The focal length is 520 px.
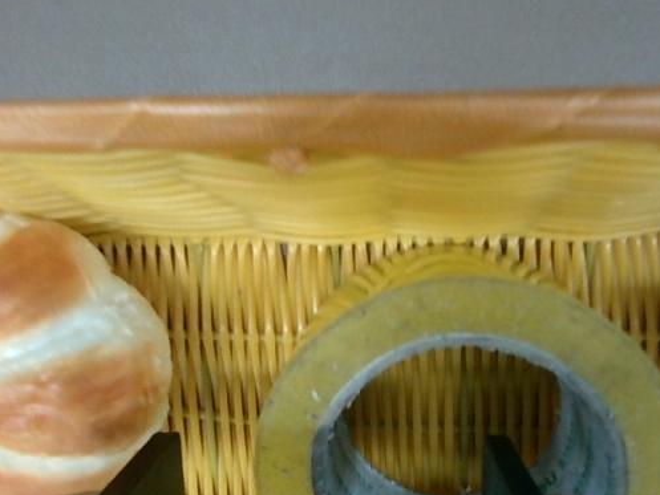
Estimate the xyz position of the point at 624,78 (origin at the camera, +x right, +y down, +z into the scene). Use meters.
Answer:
(0.093, -0.053, 0.157)

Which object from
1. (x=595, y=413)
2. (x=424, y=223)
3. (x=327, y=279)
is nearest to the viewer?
(x=595, y=413)

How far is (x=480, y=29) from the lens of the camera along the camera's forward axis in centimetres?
16.0

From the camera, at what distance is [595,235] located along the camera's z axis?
156 millimetres

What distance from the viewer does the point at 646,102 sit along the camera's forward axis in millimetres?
98

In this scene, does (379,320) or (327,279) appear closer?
(379,320)

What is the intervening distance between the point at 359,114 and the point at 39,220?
0.340 feet

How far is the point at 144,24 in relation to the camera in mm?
173

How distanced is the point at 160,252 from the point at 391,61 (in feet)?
0.325

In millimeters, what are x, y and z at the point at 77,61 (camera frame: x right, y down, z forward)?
(-83, -61, 177)

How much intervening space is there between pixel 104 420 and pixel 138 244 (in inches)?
2.37

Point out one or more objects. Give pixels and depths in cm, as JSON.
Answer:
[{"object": "tray", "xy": [360, 121], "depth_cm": 10.7}, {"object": "tape", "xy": [466, 312], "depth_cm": 11.9}, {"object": "croissant", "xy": [48, 347], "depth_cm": 13.7}]

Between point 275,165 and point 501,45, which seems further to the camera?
point 501,45

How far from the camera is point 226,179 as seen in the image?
128mm

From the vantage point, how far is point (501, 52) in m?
0.161

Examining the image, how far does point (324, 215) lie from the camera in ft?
0.489

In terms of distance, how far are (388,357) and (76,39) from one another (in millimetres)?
145

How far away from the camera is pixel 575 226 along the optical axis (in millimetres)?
149
